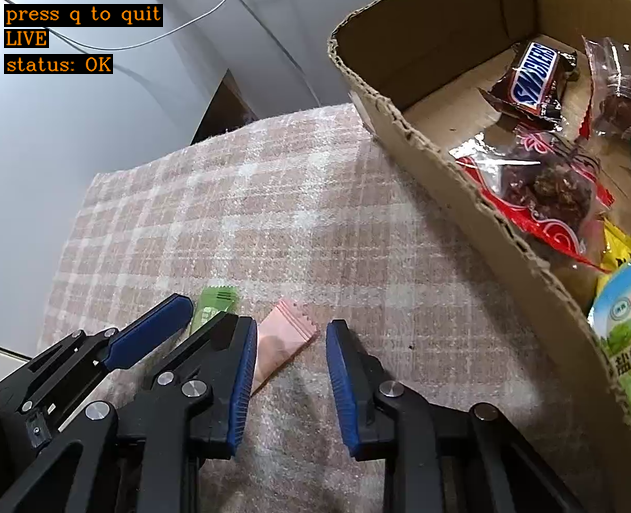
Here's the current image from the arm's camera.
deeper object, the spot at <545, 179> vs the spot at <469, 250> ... spot at <469, 250>
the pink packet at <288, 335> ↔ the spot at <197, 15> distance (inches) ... 24.3
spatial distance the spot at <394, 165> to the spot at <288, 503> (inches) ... 6.4
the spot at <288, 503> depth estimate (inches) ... 4.1
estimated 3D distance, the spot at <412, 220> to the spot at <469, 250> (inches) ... 1.1
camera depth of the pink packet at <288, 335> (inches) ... 5.3
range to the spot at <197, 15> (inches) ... 17.7
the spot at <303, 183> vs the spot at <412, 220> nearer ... spot at <412, 220>
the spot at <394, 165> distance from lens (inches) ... 5.9
